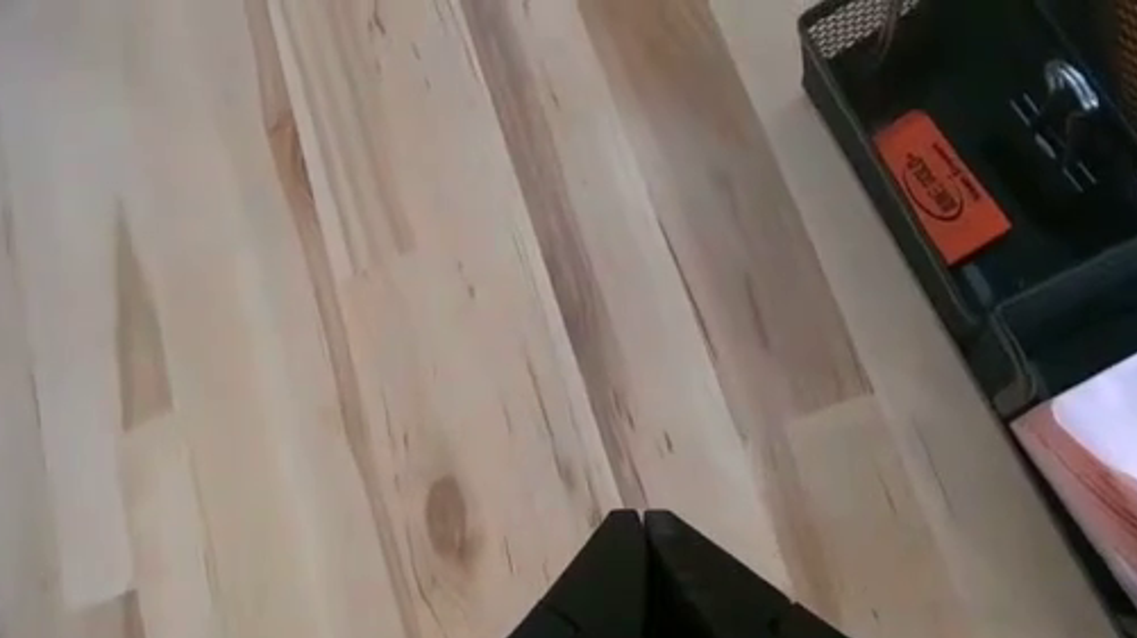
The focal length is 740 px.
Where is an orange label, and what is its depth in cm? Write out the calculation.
Position in the image: (940, 189)
Edge pixels: (895, 120), (981, 248)
Size in pixels = sqrt((981 - 895)^2 + (248 - 120)^2) = 154 px
Actual size: about 4.7 cm
Distance = focal length * actual size / size in pixels = 740 * 4.7 / 154 = 22.6 cm
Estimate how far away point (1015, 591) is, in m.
0.206
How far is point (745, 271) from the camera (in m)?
0.243
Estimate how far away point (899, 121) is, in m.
0.222
